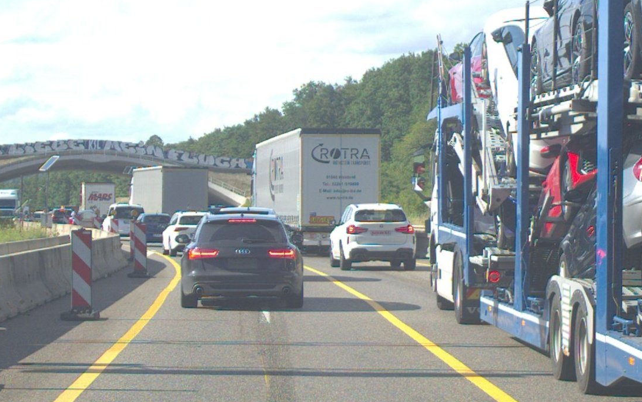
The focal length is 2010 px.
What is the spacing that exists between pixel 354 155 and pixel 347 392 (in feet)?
153

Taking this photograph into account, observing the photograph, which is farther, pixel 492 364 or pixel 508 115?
pixel 508 115

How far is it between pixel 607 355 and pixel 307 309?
13781mm

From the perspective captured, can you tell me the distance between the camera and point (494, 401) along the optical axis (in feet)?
52.4

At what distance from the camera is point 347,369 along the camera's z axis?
743 inches

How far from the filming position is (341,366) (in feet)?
62.9

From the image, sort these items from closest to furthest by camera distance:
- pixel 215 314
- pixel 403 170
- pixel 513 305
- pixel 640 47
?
1. pixel 640 47
2. pixel 513 305
3. pixel 215 314
4. pixel 403 170

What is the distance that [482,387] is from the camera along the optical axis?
17.0 metres

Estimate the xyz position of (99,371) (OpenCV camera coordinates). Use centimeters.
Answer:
(-202, 154, 1835)

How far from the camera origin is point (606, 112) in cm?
1658

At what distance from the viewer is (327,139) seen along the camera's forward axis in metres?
62.8

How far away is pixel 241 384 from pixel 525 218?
310 inches

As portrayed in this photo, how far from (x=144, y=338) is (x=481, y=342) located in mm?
3852

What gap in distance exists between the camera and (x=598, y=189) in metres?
19.3

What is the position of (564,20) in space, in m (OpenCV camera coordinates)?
(2.98, -2.18, 24.68)

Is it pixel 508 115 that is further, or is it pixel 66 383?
pixel 508 115

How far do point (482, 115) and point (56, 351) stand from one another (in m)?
6.92

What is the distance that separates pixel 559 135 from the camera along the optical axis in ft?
65.8

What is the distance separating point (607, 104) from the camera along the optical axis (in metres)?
16.6

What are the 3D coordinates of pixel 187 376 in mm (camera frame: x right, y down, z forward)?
(-1197, 1566, 18028)

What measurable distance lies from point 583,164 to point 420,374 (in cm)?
307

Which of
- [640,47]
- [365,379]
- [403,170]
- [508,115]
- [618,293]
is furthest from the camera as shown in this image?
[403,170]

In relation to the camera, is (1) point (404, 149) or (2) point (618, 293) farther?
(1) point (404, 149)
